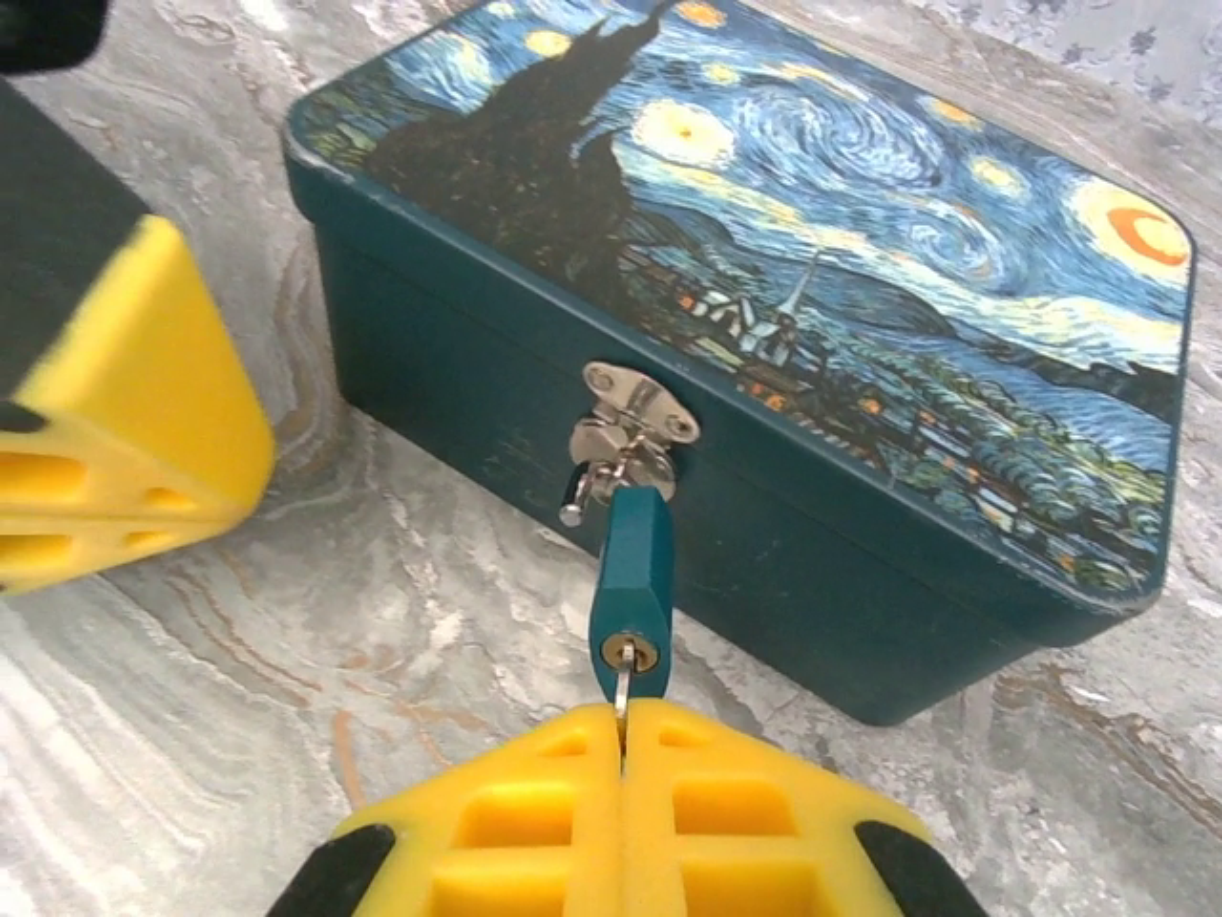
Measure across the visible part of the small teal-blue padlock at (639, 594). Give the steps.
Real size: about 1.2 cm
Edges: (593, 593), (672, 595)
Size in the image = sqrt((672 - 593)^2 + (595 - 593)^2) = 79 px
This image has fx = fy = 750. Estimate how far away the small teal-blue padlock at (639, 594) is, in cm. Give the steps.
Distance = focal length * real size / size in the image = 750 * 1.2 / 79 = 11.4 cm
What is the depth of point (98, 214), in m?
0.09
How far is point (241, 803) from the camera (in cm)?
13.9
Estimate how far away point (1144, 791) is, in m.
0.18
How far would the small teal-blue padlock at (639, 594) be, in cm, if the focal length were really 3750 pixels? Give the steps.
Distance = focal length * real size / size in the image = 3750 * 1.2 / 79 = 57.0 cm
